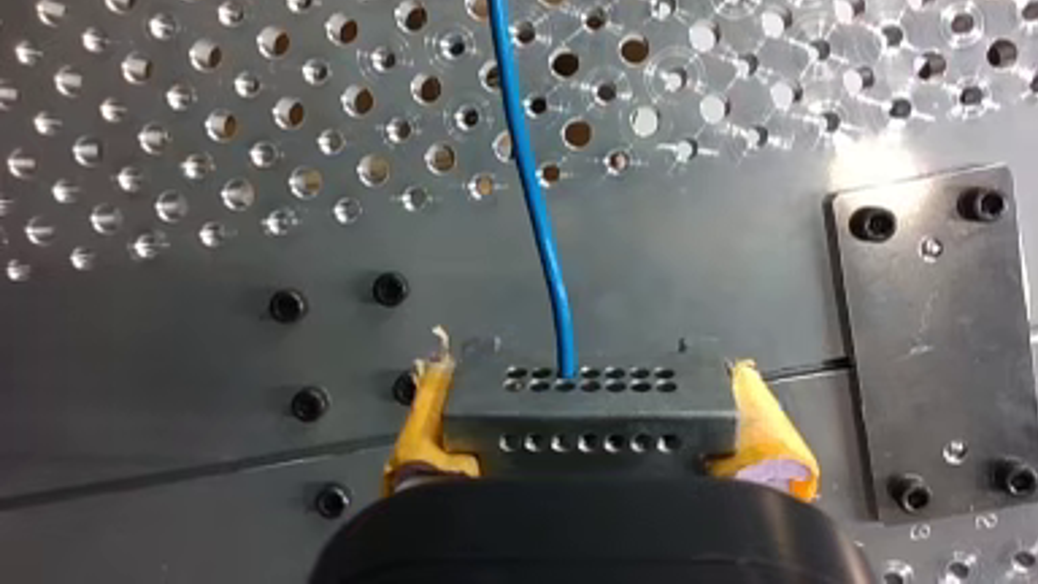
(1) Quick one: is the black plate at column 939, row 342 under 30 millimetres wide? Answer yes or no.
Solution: no
